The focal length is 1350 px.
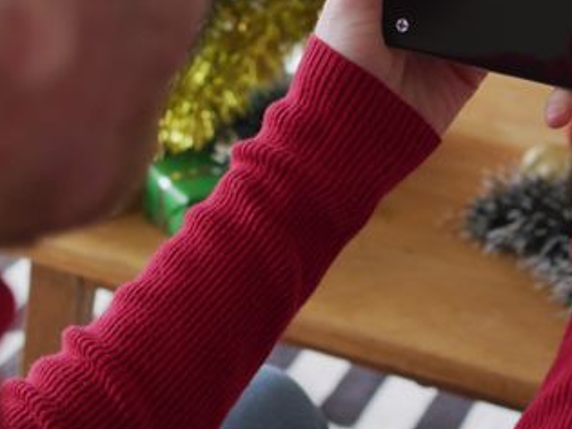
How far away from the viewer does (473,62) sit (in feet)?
2.41

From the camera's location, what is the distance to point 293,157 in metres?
0.74

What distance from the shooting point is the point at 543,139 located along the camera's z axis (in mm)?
1101

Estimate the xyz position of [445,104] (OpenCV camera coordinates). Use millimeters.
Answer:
(93, -64, 783)

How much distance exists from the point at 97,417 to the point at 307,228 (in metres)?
0.16

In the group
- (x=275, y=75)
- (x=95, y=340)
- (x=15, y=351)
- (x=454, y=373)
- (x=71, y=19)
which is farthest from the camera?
(x=15, y=351)

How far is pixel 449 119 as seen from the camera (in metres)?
0.79

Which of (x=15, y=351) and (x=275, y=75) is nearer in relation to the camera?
(x=275, y=75)

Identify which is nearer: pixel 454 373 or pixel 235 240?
pixel 235 240

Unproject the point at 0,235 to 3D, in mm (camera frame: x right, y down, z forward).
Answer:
(-76, 6, 357)

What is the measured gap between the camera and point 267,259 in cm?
71

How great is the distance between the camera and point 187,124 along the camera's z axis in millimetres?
1006

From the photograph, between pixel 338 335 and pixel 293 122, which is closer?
pixel 293 122

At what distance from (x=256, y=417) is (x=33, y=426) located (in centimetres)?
24

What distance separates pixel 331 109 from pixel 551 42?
0.12 metres

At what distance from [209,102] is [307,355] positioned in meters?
0.55

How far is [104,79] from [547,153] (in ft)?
2.38

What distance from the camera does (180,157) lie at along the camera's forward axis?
3.31 feet

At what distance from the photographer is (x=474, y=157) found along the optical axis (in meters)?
1.08

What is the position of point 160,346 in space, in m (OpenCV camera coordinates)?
(-0.06, 0.07, 0.68)

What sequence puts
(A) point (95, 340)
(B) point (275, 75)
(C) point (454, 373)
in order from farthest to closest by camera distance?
(B) point (275, 75) → (C) point (454, 373) → (A) point (95, 340)

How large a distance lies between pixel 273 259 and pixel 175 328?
7 centimetres

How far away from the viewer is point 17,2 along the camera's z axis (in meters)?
0.29
